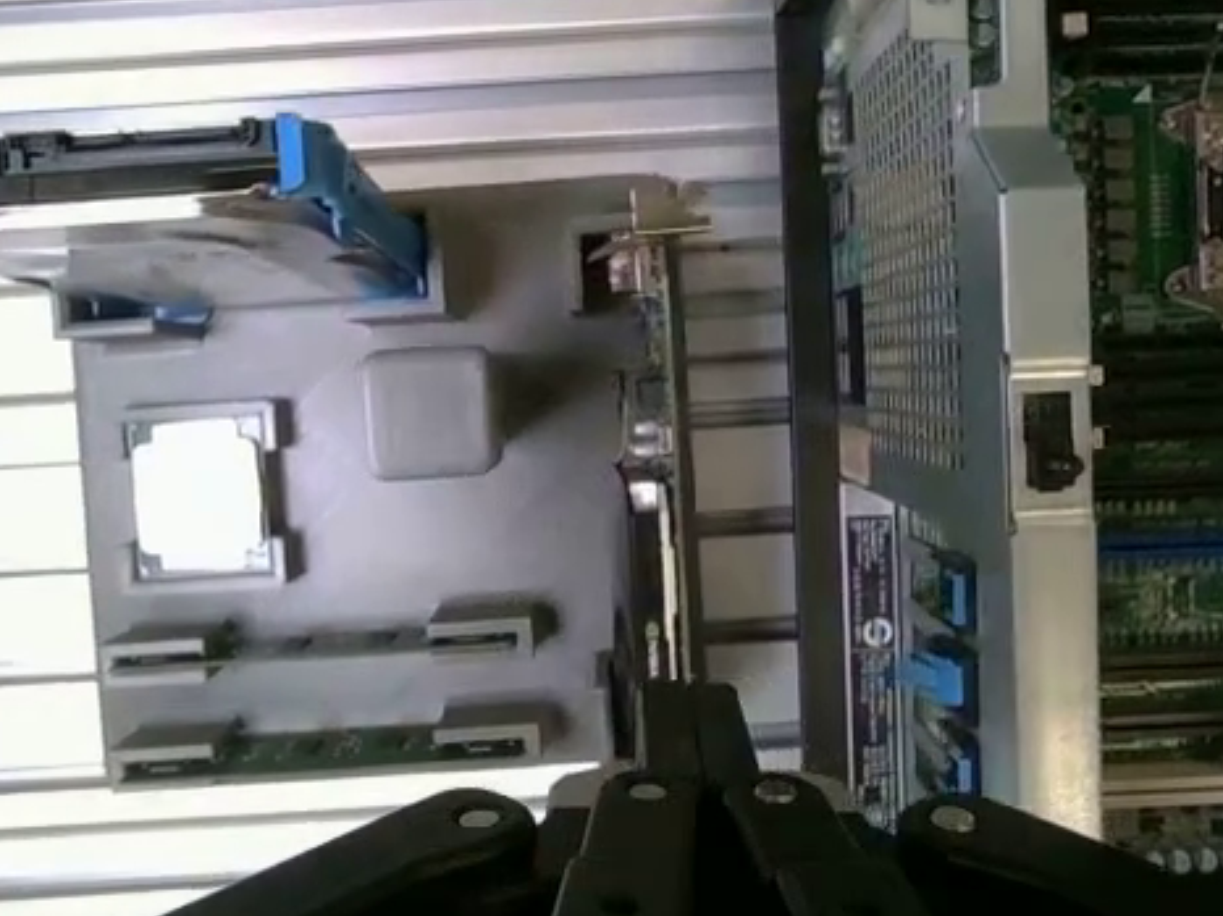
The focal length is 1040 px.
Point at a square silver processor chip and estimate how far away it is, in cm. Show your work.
Pixel: (206, 531)
Endpoints: (200, 405), (210, 577)
Size in pixels = √((210 − 200)² + (577 − 405)²) = 172 px
Actual size ≈ 6.0 cm
Depth = focal length × actual size / size in pixels = 1040 × 6.0 / 172 = 36.3 cm
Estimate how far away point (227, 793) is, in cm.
37.4
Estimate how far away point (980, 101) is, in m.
0.216
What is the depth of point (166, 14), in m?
0.373
